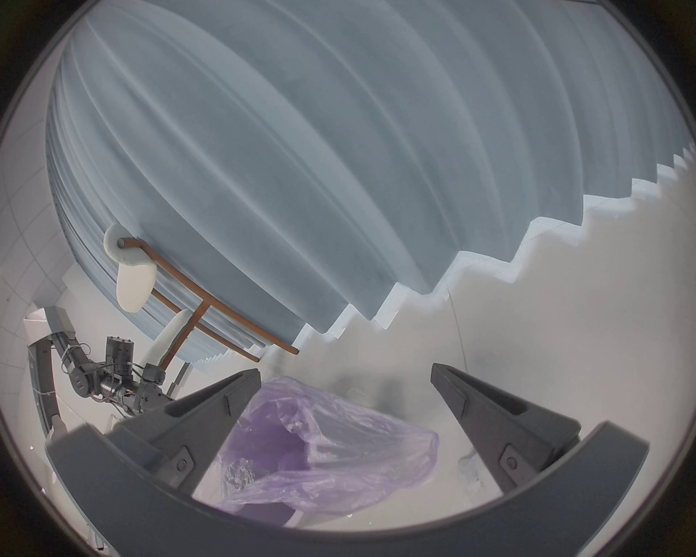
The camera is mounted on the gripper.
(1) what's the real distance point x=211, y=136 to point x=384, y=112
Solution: The 3D distance between point x=211, y=136 and point x=384, y=112 comes to 0.337 meters.
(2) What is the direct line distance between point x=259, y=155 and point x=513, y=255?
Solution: The vector from point x=259, y=155 to point x=513, y=255 has a length of 0.568 meters.
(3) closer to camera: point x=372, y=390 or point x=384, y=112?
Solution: Of the two, point x=372, y=390 and point x=384, y=112, the one nearest the camera is point x=384, y=112.
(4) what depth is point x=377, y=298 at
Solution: The estimated depth of point x=377, y=298 from the camera is 0.505 meters.
